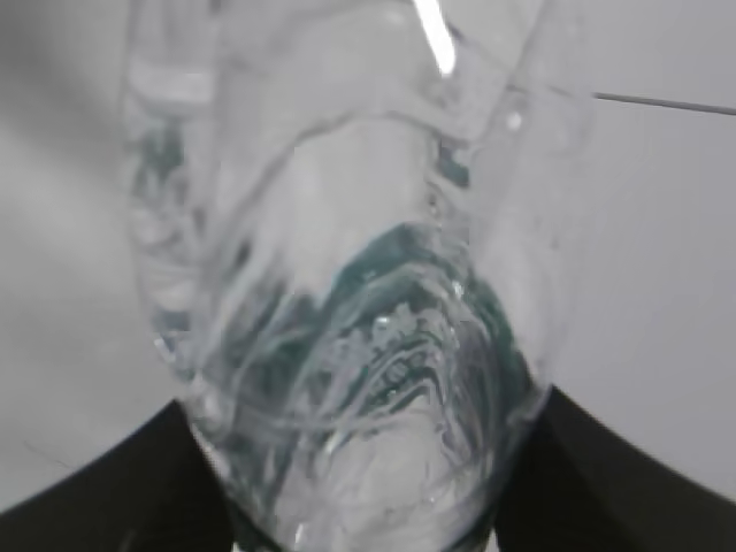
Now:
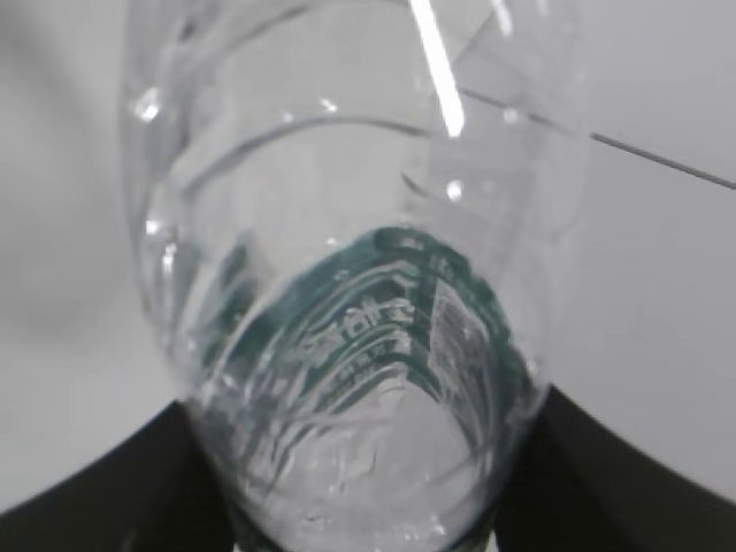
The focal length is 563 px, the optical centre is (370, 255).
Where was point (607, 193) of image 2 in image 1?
[712, 164]
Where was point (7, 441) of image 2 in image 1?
hidden
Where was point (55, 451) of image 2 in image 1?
hidden
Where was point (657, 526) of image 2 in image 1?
on the gripper
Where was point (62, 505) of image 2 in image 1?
on the gripper
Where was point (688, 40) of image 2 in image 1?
out of view
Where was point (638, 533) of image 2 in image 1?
on the gripper
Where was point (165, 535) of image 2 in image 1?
on the gripper
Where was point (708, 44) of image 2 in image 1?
out of view
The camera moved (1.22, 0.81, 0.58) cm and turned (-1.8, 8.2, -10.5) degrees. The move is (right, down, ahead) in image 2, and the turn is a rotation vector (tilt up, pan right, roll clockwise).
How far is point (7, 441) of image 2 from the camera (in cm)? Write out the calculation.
In image 1: hidden, so can't triangulate
Depth by eye ≈ 27.8 cm
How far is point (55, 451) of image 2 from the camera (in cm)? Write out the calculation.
In image 1: hidden, so can't triangulate
Depth by eye ≈ 30.7 cm
